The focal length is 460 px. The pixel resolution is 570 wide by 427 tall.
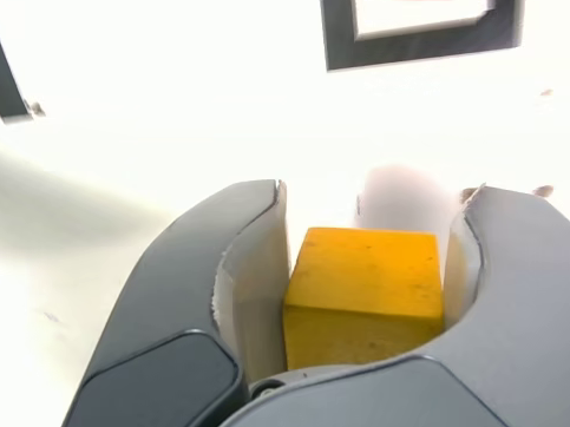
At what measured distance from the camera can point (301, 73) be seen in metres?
0.24

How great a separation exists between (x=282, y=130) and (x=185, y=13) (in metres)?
0.08

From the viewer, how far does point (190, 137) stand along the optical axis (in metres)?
0.26

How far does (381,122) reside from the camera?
0.812 ft

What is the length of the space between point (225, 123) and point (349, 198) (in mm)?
82

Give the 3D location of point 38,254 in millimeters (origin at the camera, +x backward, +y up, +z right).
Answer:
(-301, -27, -162)

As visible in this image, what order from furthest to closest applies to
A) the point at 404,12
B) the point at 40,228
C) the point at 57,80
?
the point at 40,228
the point at 57,80
the point at 404,12

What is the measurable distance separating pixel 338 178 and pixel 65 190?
165mm

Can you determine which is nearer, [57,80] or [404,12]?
[404,12]

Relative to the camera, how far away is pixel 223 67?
24.2 cm

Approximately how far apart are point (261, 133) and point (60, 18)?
0.12m

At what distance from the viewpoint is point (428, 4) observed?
0.22 m

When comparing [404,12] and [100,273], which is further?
[100,273]

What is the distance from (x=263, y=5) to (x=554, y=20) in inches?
5.50

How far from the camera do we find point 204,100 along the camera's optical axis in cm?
25.1

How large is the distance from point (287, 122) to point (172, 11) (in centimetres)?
8.0

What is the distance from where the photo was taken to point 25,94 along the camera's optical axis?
25.7 centimetres

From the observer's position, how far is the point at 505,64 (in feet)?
0.76

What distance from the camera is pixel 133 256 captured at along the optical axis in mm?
295

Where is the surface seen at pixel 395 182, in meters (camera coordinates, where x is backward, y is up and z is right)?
(-0.260, 0.018, 0.063)

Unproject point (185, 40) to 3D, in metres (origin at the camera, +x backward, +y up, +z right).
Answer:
(-0.238, 0.089, -0.051)

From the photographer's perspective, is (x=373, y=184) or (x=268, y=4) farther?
(x=373, y=184)

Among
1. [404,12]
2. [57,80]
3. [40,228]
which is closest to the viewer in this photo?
[404,12]
